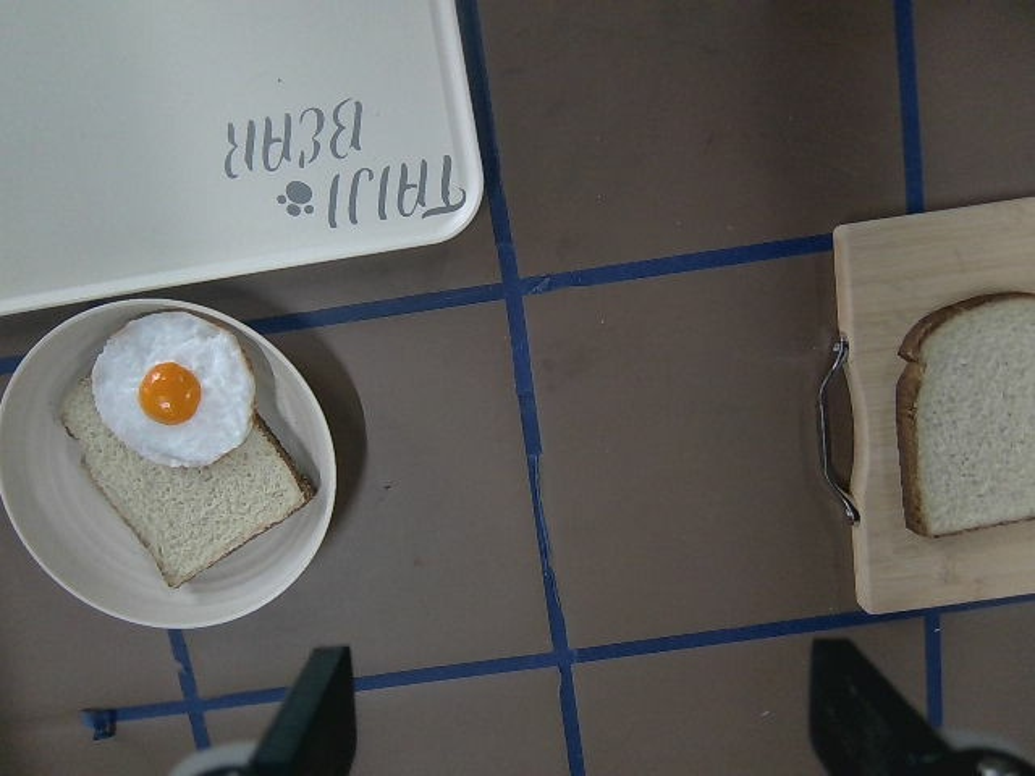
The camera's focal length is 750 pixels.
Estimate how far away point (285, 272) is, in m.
0.443
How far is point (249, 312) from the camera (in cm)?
44.8
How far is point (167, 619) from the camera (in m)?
0.462
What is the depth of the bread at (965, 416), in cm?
43.7
